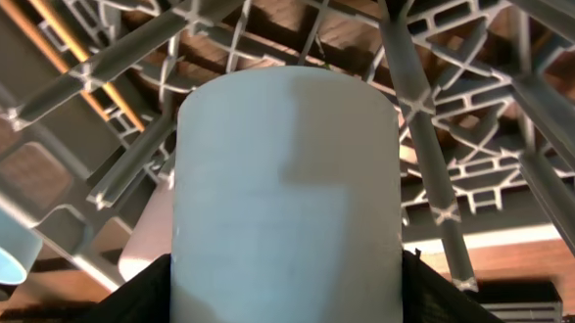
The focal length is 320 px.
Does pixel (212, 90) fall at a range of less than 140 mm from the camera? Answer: yes
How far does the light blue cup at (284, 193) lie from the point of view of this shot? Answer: around 3 in
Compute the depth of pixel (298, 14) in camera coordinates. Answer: around 7 in
